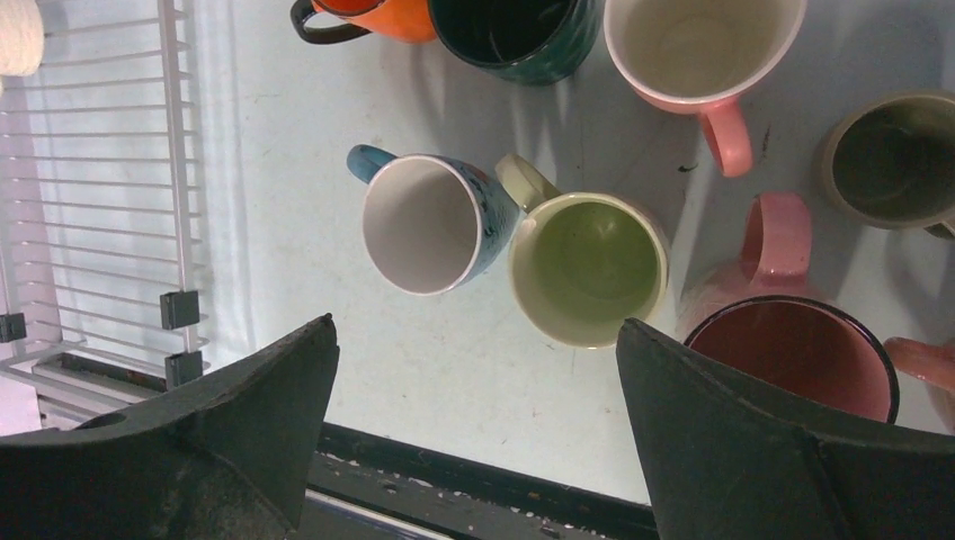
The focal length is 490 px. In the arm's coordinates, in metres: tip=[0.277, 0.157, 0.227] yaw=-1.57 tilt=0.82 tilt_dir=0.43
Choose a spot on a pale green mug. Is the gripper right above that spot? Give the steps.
Pale green mug: pixel (588, 246)
Where the gripper would land: (599, 248)
Offset right in the picture ≈ -0.008 m
Offset up in the picture ≈ 0.001 m
Picture right, in the arm's axes = (cos(yaw), sin(yaw)) = (cos(-1.57), sin(-1.57)) = (0.001, -1.000)
Picture up, in the arm's axes = (-sin(yaw), cos(yaw)) = (1.000, 0.001)
Move = offset right * picture right + offset up * picture up = -0.008 * (0.001, -1.000) + 0.001 * (1.000, 0.001) = (0.001, 0.008) m
Target = tip + move = (0.277, 0.157) + (0.001, 0.008) = (0.278, 0.165) m
Length of the move = sqrt(0.001^2 + 0.008^2) = 0.008 m
Lined up (within 0.02 m)? 0.008 < 0.02, so yes
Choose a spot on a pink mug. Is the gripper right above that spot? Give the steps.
Pink mug: pixel (694, 47)
Where the gripper would land: (599, 248)
Offset right in the picture ≈ 0.053 m
Offset up in the picture ≈ 0.129 m
Picture right, in the arm's axes = (cos(yaw), sin(yaw)) = (cos(-1.57), sin(-1.57)) = (0.001, -1.000)
Picture up, in the arm's axes = (-sin(yaw), cos(yaw)) = (1.000, 0.001)
Move = offset right * picture right + offset up * picture up = 0.053 * (0.001, -1.000) + 0.129 * (1.000, 0.001) = (0.129, -0.053) m
Target = tip + move = (0.277, 0.157) + (0.129, -0.053) = (0.406, 0.104) m
Length of the move = sqrt(0.129^2 + (-0.053)^2) = 0.139 m
Lined up (within 0.02 m)? 0.139 >= 0.02, so no
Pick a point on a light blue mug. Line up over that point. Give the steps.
Light blue mug: pixel (439, 216)
Where the gripper would land: (599, 248)
Offset right in the picture ≈ -0.112 m
Offset up in the picture ≈ 0.021 m
Picture right, in the arm's axes = (cos(yaw), sin(yaw)) = (cos(-1.57), sin(-1.57)) = (0.001, -1.000)
Picture up, in the arm's axes = (-sin(yaw), cos(yaw)) = (1.000, 0.001)
Move = offset right * picture right + offset up * picture up = -0.112 * (0.001, -1.000) + 0.021 * (1.000, 0.001) = (0.021, 0.112) m
Target = tip + move = (0.277, 0.157) + (0.021, 0.112) = (0.298, 0.269) m
Length of the move = sqrt(0.021^2 + 0.112^2) = 0.114 m
Lined up before the move (within 0.02 m)? 0.114 >= 0.02, so no
